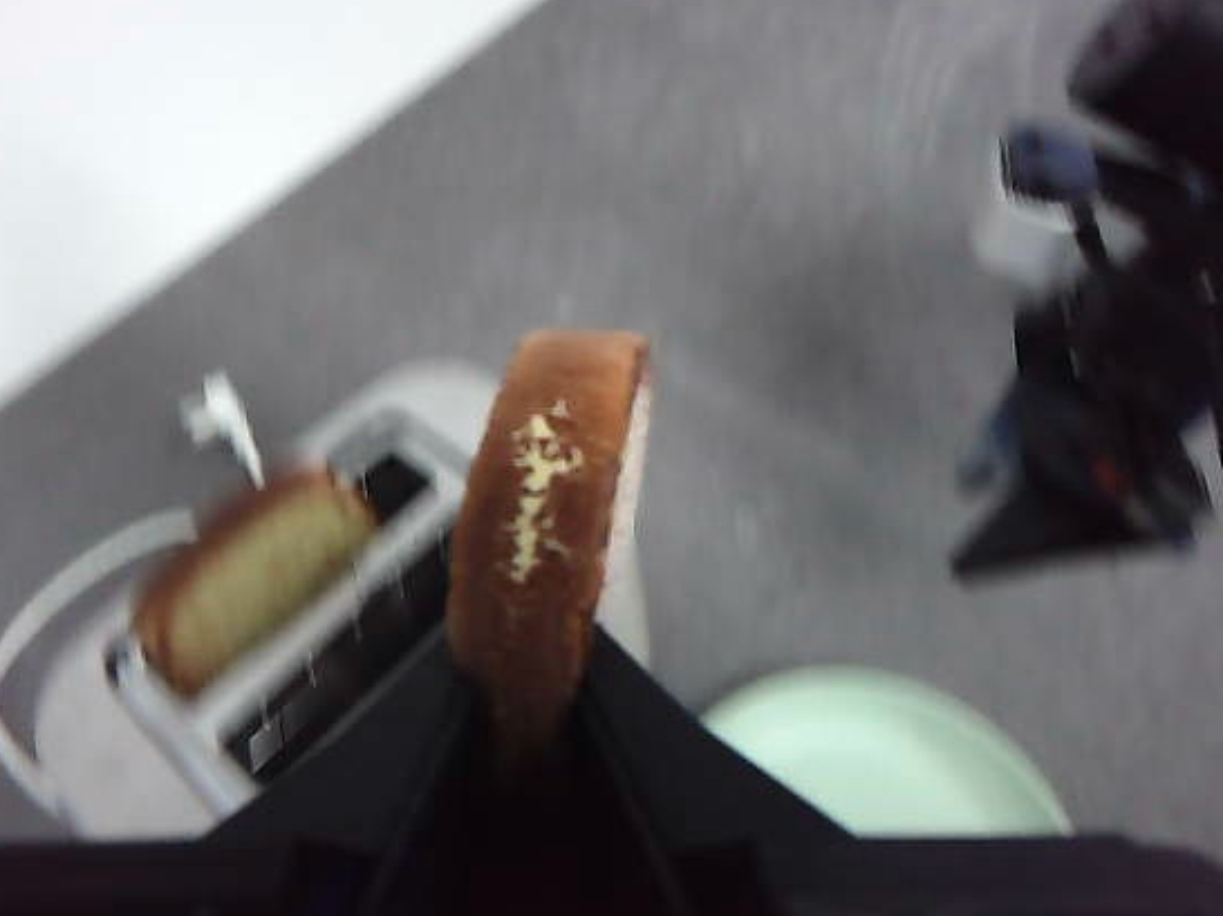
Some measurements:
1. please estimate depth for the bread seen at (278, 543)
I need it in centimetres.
approximately 40.7 centimetres
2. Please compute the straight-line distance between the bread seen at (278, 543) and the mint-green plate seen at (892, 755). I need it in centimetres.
approximately 31.5 centimetres
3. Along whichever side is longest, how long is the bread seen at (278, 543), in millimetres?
approximately 101 millimetres
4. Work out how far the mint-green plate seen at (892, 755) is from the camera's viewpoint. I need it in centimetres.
approximately 50.0 centimetres
